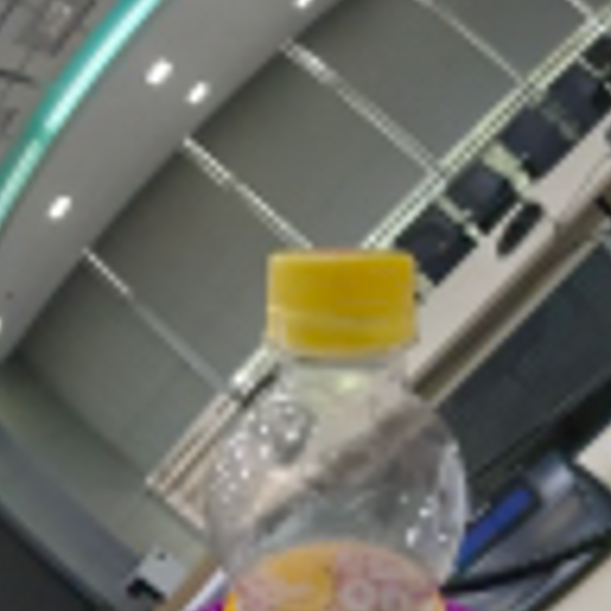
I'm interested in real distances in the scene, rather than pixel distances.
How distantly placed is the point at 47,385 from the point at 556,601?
5.560m

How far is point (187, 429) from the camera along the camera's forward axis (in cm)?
510.8

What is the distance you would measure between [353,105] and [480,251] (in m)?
3.315

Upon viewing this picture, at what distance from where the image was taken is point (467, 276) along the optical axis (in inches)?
77.56

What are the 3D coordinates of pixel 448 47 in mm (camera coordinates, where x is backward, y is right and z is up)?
(-4967, 1353, 2600)

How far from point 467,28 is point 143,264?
154.96 inches

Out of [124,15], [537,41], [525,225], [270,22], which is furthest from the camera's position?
[537,41]

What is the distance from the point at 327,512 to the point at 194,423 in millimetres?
5235

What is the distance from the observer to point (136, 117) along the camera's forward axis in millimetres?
3976

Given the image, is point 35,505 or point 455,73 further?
point 455,73

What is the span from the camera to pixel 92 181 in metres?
4.148

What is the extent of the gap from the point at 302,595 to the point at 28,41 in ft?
9.895

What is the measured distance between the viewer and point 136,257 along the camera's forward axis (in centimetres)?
511.9

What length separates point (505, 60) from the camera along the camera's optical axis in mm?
4943

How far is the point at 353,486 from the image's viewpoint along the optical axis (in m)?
0.089

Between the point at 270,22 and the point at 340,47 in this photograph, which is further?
the point at 340,47

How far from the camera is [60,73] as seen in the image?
2.826 metres

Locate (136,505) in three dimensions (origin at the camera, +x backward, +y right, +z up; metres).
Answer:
(-4.656, -1.557, -1.766)

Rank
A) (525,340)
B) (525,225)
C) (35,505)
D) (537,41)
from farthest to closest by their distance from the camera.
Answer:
1. (537,41)
2. (35,505)
3. (525,340)
4. (525,225)

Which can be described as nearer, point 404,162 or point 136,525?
point 136,525

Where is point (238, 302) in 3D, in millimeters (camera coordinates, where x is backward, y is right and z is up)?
(-5079, -611, 40)

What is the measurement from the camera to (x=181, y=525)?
4.868 m

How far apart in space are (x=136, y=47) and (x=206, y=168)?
1922 mm
